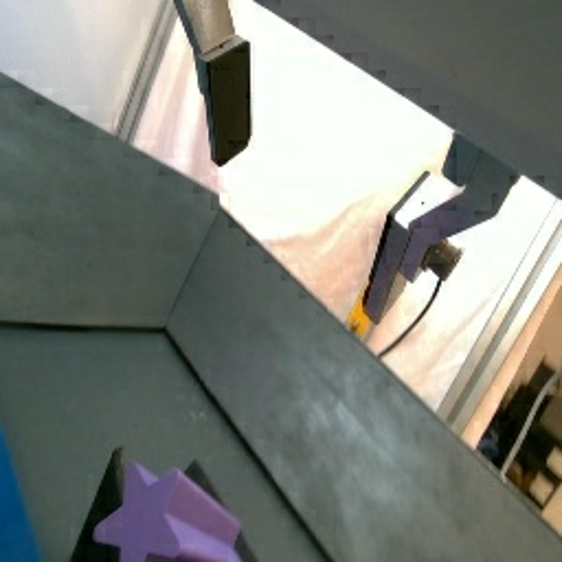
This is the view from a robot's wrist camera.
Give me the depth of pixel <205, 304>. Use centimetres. The depth is 55 centimetres.
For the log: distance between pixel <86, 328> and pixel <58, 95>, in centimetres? Around 65 centimetres.
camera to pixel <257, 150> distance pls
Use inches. Approximately 29 inches.
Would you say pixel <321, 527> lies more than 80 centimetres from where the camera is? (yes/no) No.
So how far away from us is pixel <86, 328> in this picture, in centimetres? It's 43 centimetres away.
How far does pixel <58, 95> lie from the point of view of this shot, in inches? It's 34 inches away.
